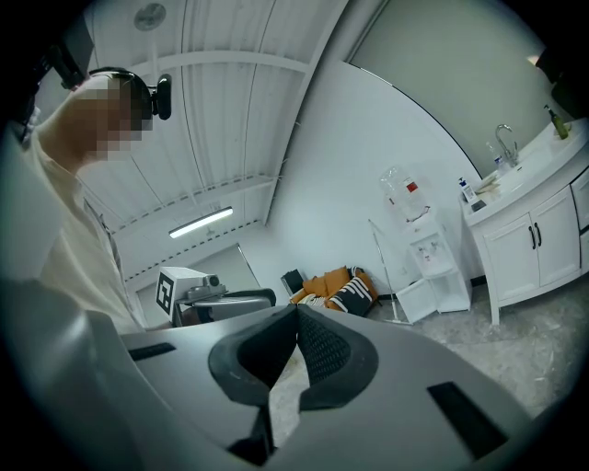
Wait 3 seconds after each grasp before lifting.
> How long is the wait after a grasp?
The wait is 3 seconds.
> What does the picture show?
A fisheye view from a gripper shows a room with a person wearing a headset on the left, a white sink cabinet on the right, and orange and striped soft items near the far wall.
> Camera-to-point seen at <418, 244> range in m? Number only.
0.87
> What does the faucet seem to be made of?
The faucet seems to be made of shiny metal.
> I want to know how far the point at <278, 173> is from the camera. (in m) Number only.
2.45
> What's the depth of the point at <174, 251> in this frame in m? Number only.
2.95
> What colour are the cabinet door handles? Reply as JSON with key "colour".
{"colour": "black"}
